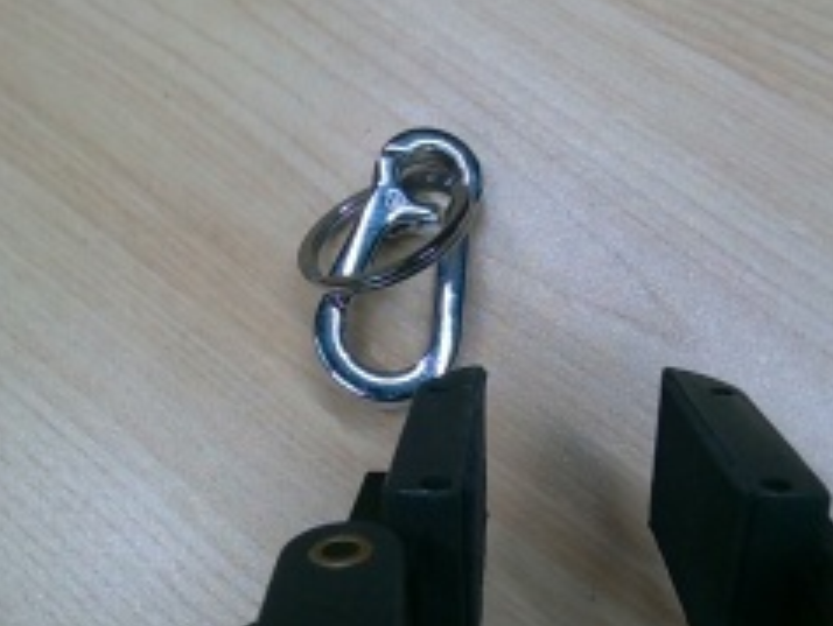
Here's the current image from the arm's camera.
<question>Verify: width of the shiny oval metal carabiner > 5 cm? Yes or no?</question>
<answer>no</answer>
<question>Check the length of the shiny oval metal carabiner. Use centimetres. Answer in a sentence.</question>
<answer>My estimate is 4.4 cm.</answer>
<question>depth of the shiny oval metal carabiner
Use centimetres. Answer in a sentence.</question>
<answer>It's 12.8 cm away.</answer>
